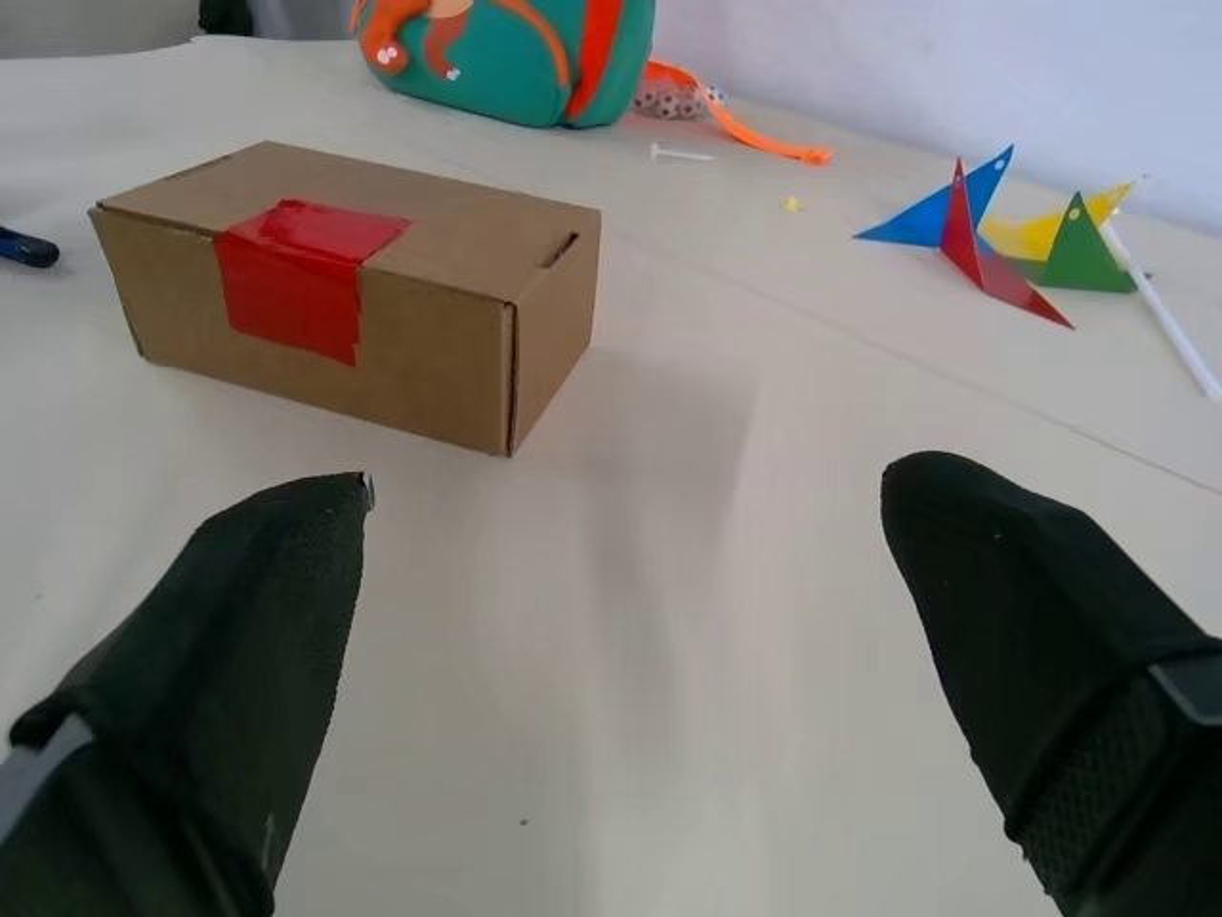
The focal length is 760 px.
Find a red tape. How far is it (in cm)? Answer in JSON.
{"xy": [291, 262], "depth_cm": 22.8}
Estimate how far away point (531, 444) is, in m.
0.267
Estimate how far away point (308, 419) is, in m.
0.267
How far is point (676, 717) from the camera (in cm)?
18.5
